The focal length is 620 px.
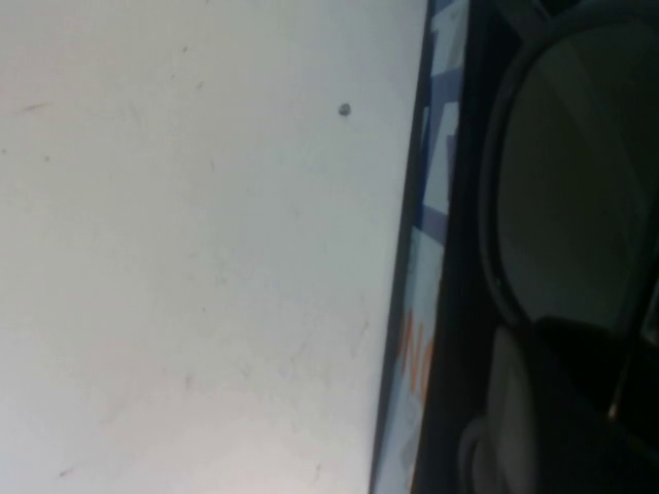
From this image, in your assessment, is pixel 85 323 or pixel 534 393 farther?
pixel 85 323

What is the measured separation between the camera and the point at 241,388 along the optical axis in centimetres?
17.9

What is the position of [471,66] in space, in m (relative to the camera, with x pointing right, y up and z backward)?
(0.030, 0.040, -0.129)

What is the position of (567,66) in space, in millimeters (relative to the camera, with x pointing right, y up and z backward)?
(50, 40, -131)

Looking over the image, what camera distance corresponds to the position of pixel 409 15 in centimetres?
16.5

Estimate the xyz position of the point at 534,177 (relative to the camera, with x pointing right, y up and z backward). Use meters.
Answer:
(0.044, 0.018, -0.134)

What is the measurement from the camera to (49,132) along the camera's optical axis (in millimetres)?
165

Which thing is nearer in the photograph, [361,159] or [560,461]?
[560,461]

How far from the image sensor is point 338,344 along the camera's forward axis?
179mm

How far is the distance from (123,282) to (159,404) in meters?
0.037

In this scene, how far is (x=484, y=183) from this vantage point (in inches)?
5.24

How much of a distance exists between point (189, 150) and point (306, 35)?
1.70 inches

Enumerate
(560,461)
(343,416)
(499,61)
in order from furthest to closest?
(343,416) > (499,61) > (560,461)

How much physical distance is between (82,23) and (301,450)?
131 millimetres

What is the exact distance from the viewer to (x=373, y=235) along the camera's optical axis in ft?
0.570

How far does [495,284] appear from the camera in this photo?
0.135 metres

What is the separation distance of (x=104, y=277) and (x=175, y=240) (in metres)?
0.022

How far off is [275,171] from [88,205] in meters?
0.051

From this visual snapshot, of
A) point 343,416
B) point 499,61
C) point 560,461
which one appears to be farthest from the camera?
point 343,416

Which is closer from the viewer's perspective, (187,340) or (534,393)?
(534,393)

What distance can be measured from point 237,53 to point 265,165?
0.030 m

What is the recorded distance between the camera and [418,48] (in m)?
0.167

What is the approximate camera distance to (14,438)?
17.6cm
